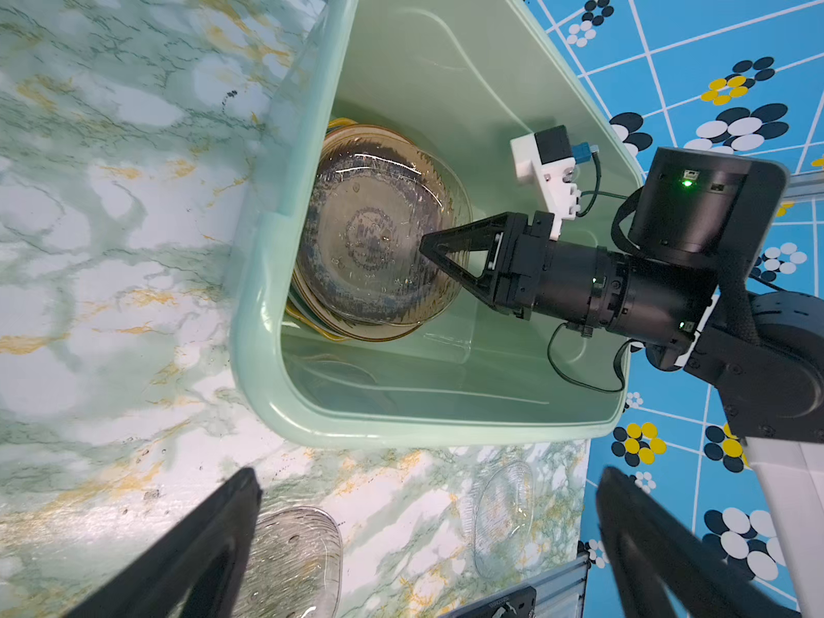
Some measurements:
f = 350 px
Prompt: Are your fingers closer to the green light near (686,183) or the blue plug near (581,152)?
Response: green light

